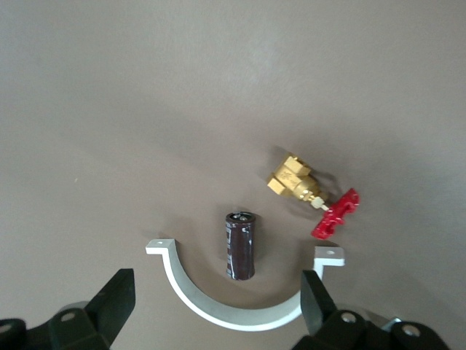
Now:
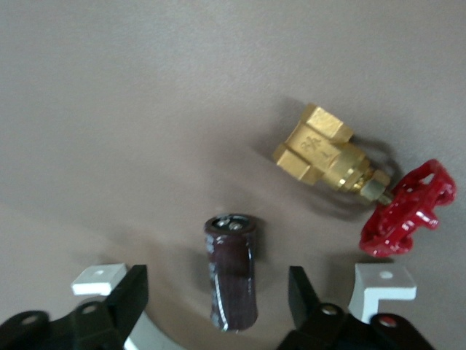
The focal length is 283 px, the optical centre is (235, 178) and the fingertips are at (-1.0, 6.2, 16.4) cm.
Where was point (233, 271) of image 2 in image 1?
[241, 244]
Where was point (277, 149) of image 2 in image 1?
[268, 176]
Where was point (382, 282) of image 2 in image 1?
[326, 256]
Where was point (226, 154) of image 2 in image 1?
[240, 176]
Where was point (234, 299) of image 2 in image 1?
[240, 260]
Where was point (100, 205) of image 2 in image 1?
[162, 201]
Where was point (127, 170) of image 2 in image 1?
[181, 182]
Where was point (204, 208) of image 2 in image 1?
[226, 207]
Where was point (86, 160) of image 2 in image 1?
[156, 174]
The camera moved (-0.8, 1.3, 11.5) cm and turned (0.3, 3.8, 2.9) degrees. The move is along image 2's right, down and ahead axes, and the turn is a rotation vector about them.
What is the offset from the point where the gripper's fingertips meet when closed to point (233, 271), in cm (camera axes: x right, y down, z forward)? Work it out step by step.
Same point in image 1: (241, 244)
Lens distortion: small, but the parallax is too slight for a reliable depth
Depth ≈ 15.3 cm
Right of the camera = (x - centre x) × depth / focal length = (233 - 235) × 15.3 / 283 = -0.1 cm
Down from the camera = (y - centre y) × depth / focal length = (271 - 178) × 15.3 / 283 = 5.0 cm
Offset = (right, down, depth) - fingertips = (-0.1, 5.0, 15.3) - (-1.0, 6.2, 16.4) = (0.9, -1.2, -1.1) cm
Would closing now pinch that exact spot? maybe
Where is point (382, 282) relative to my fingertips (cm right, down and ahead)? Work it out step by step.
Same point in image 1: (326, 256)
Lens distortion: small
Corrected for the turn = (326, 256) rotated by (-0.3, -3.8, -2.9) degrees = (310, 252)
Parallax in x = 310 - 382 = -72 px
Pixels from centre = 310 - 235 = 75 px
Depth = (focal length × move right - pixels from centre × move ahead) / parallax = (283 × (-0.8) - 75 × 11.5) / (-72) = (-226.4 - 862.5) / (-72) = -1088.9 / (-72) = 15.1 cm
Right of the camera = (x - centre x) × depth / focal length = (382 - 235) × 15.1 / 283 = 7.8 cm
Down from the camera = (y - centre y) × depth / focal length = (282 - 178) × 15.1 / 283 = 5.5 cm
Offset = (right, down, depth) - fingertips = (7.8, 5.5, 15.1) - (-1.0, 6.2, 16.4) = (8.8, -0.7, -1.3) cm
Would closing now pinch that exact spot? no
